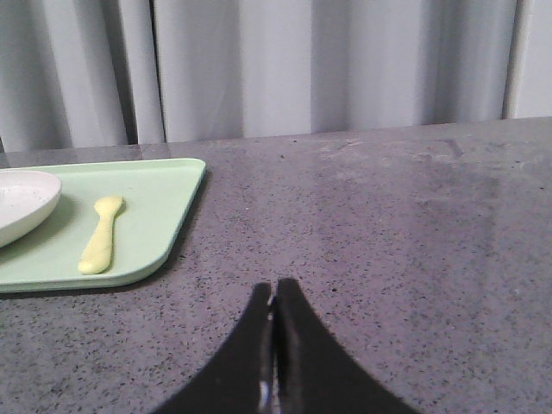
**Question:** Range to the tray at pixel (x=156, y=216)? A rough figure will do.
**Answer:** Around 16 inches.

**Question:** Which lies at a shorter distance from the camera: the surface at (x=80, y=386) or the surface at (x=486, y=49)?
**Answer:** Pretty sure it's the surface at (x=80, y=386).

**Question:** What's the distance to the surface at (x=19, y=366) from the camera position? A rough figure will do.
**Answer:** That's 9 inches.

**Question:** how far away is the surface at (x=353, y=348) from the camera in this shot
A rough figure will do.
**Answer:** I'd say 9 inches.

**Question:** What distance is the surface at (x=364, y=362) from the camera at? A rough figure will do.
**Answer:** 9 inches.

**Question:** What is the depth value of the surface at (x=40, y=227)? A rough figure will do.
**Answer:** About 16 inches from the camera.

